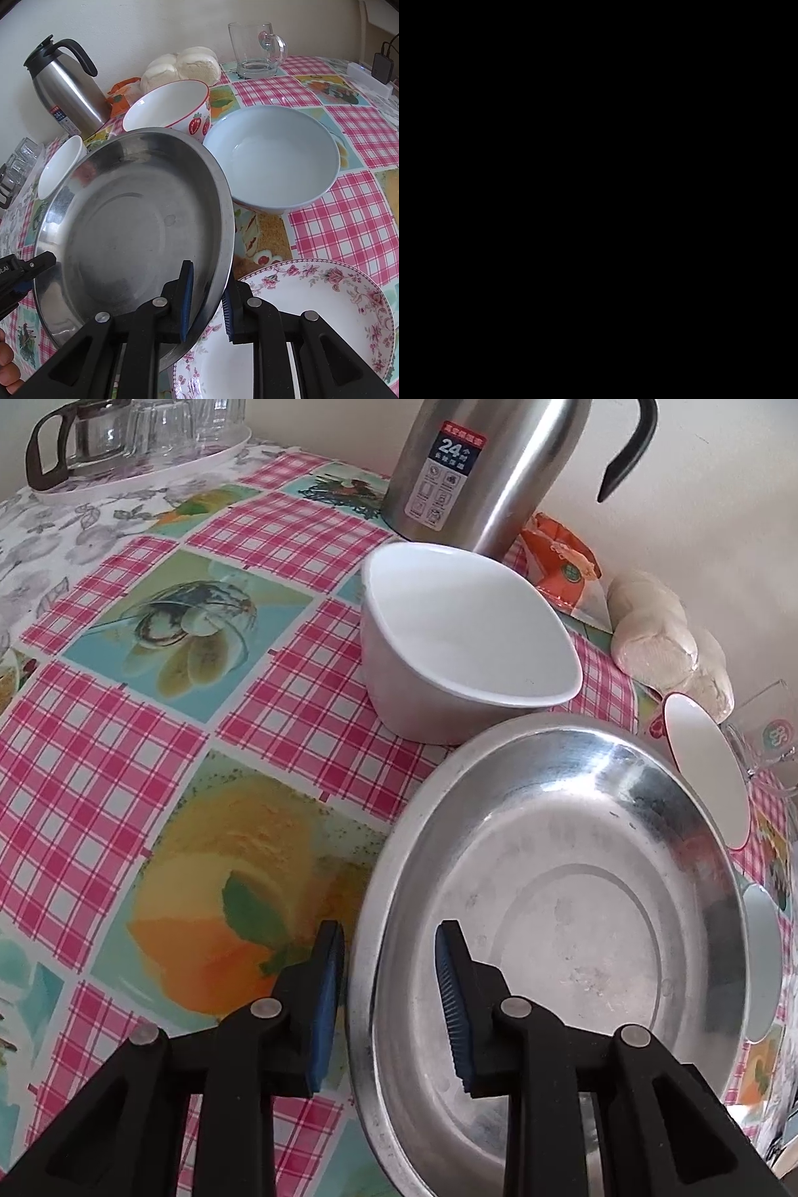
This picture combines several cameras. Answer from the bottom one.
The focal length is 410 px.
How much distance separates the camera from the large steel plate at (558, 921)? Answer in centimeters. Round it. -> 16 centimeters.
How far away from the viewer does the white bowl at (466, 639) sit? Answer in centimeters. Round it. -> 24 centimeters.
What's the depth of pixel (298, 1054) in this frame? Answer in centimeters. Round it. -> 6 centimeters.
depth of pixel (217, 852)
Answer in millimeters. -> 156 millimeters.
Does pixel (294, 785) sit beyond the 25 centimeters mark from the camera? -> No.
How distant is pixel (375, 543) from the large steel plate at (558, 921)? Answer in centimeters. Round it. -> 30 centimeters.
